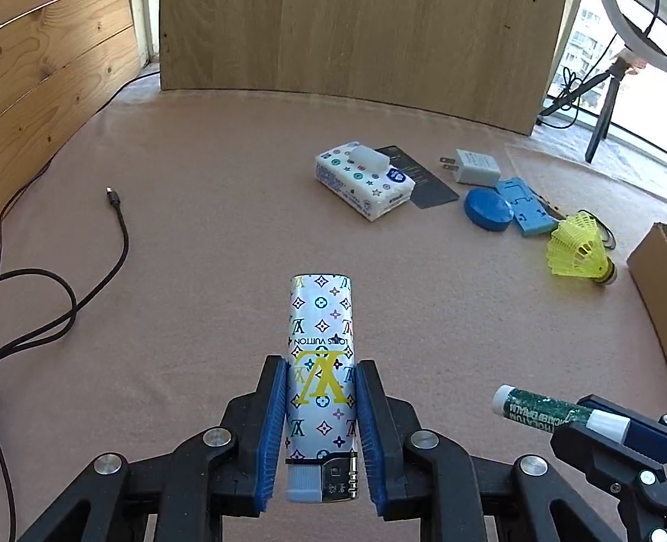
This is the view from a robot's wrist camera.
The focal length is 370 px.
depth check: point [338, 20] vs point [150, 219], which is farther Point [338, 20].
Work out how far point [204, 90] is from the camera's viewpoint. 44.3 cm.
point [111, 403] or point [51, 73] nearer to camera Point [111, 403].
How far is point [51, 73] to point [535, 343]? 56.6 cm.
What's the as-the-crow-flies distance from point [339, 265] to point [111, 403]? 18.6 cm.
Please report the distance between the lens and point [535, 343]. 24.6 cm.
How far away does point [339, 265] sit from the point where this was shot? 27.1 cm.
